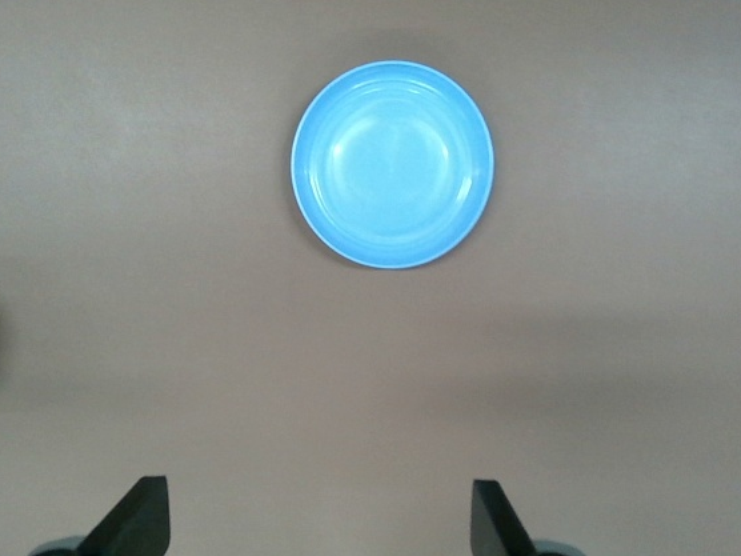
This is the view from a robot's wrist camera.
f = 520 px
Query: I'm about to grab the plate at x=391, y=163. How wide is it? A rough figure will do.
Result: 20 centimetres
